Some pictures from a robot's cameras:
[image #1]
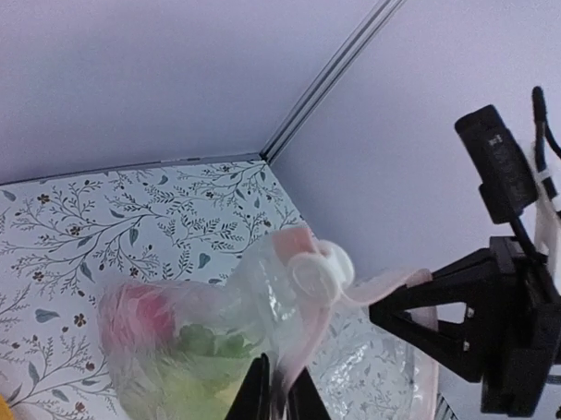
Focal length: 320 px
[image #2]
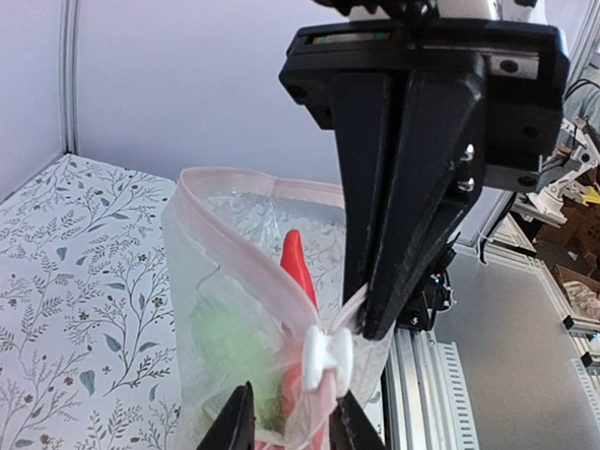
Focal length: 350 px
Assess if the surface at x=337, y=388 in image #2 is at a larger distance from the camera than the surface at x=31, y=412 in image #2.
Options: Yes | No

No

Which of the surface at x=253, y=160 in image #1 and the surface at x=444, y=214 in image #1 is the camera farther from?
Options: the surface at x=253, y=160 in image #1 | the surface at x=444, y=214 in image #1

the surface at x=253, y=160 in image #1

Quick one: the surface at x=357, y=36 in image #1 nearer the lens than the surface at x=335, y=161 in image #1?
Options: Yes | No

Yes

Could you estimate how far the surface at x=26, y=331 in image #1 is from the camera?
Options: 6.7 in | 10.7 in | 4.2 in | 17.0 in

10.7 in

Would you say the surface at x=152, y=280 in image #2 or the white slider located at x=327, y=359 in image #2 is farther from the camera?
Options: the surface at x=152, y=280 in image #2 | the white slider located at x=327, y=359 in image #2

the surface at x=152, y=280 in image #2

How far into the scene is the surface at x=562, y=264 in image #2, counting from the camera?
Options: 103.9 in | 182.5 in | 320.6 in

103.9 in

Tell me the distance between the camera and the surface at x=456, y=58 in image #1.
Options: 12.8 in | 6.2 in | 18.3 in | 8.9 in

18.3 in

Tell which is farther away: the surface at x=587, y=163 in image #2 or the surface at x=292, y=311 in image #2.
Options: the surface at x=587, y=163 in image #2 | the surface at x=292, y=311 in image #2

the surface at x=587, y=163 in image #2

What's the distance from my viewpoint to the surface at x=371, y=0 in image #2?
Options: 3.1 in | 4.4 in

3.1 in

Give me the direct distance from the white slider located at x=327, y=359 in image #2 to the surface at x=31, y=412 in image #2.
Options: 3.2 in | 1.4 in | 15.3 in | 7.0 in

15.3 in

